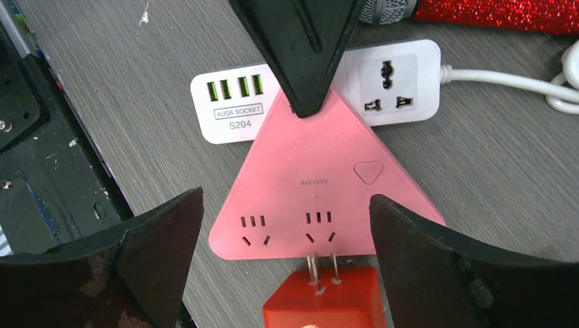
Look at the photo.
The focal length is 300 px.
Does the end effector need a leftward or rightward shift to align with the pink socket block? Right.
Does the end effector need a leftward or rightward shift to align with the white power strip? Right.
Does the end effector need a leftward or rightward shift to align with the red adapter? Right.
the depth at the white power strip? 0.185 m.
